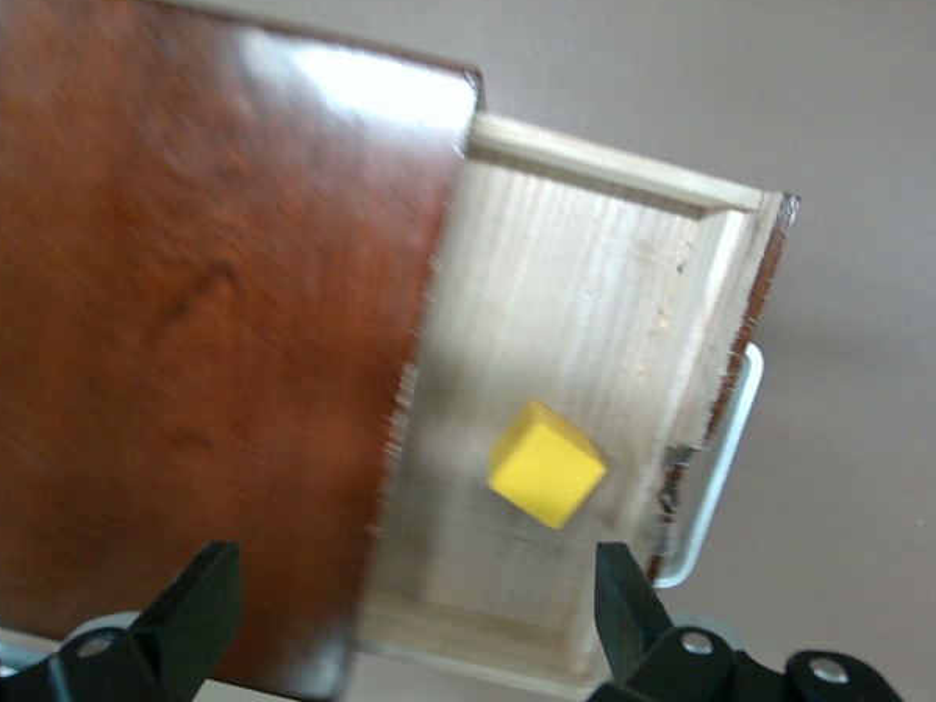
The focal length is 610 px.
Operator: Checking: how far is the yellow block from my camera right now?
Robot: 34.5cm.
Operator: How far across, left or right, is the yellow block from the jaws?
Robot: 6.2cm right.
